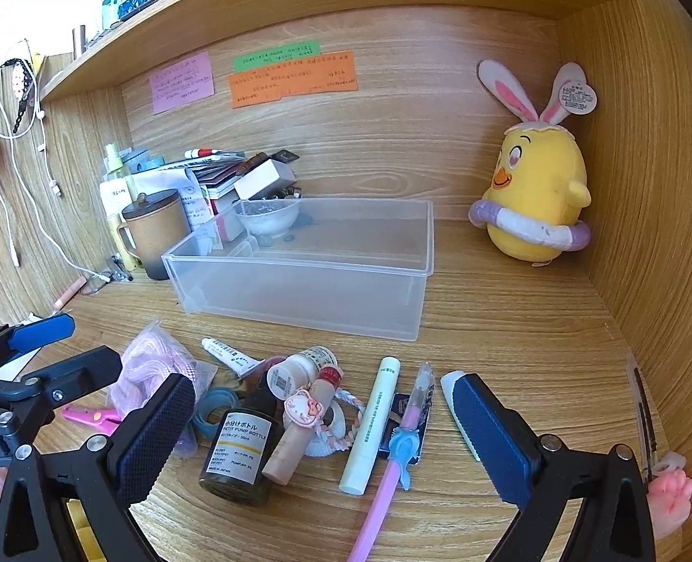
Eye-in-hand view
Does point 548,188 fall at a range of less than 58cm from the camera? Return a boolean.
True
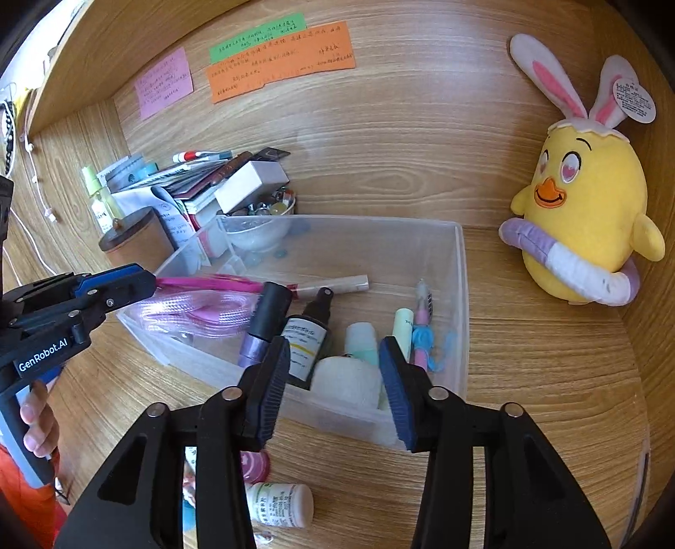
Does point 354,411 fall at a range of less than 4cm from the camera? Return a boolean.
False
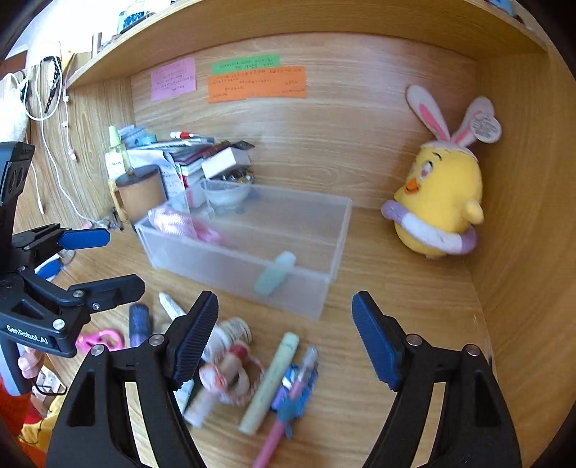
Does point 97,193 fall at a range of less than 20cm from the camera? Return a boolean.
False
